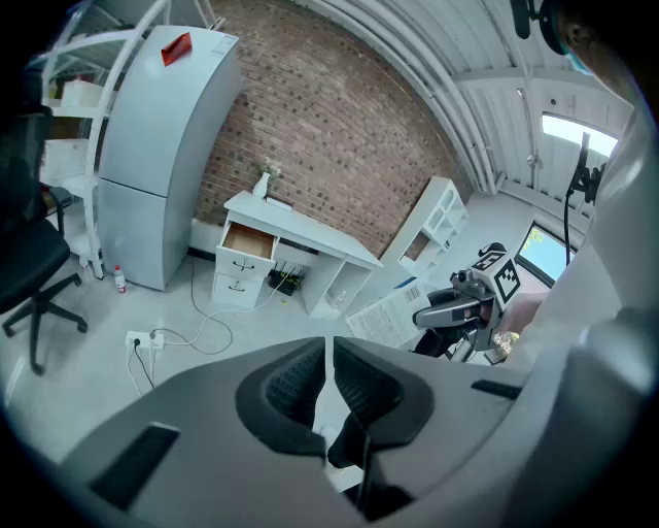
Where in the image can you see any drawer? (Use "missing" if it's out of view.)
(248, 241)
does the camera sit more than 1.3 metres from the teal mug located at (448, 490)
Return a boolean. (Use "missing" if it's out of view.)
missing
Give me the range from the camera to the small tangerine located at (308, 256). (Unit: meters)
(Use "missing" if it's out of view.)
missing
